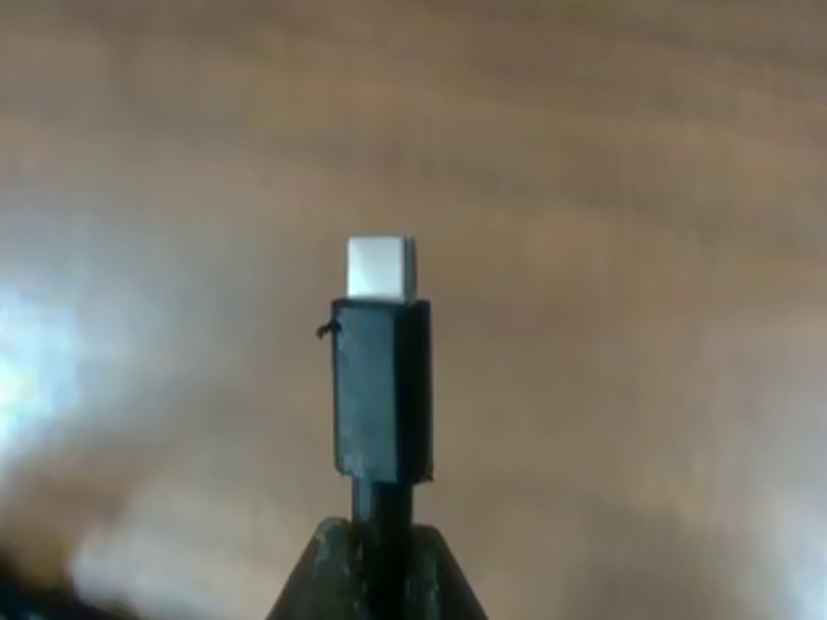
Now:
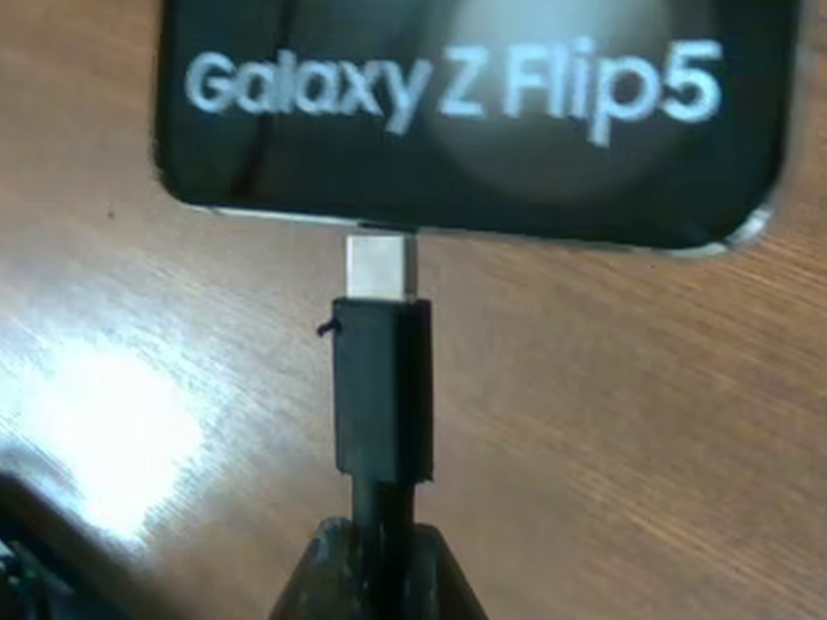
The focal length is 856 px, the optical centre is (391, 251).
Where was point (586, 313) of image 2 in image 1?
[204, 256]
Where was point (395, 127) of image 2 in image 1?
moved
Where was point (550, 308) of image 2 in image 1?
[180, 258]
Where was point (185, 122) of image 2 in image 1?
moved
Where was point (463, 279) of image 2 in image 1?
[115, 251]
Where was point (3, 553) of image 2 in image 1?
out of view
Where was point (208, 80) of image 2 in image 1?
moved
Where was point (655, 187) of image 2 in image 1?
moved
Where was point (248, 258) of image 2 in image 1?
out of view
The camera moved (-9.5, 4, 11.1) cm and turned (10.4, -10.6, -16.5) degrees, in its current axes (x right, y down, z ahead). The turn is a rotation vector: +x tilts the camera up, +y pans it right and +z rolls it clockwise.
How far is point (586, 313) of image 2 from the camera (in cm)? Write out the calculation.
Match in image 1: (204, 256)
Lens distortion: small
Corrected for the turn = (204, 256) rotated by (-10.4, 10.6, 16.5) degrees = (346, 379)
Parallax in x = 346 - 586 = -240 px
Pixels from centre = 346 - 391 = -45 px
Depth = (focal length * move right - pixels from centre * move ahead) / parallax = (856 * (-9.5) - (-45) * 11.1) / (-240) = (-8132 - (-499.5)) / (-240) = -7632.5 / (-240) = 31.8 cm
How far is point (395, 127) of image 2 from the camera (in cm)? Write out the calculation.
Match in image 1: it moved, so can't triangulate
Depth by eye: about 8.6 cm
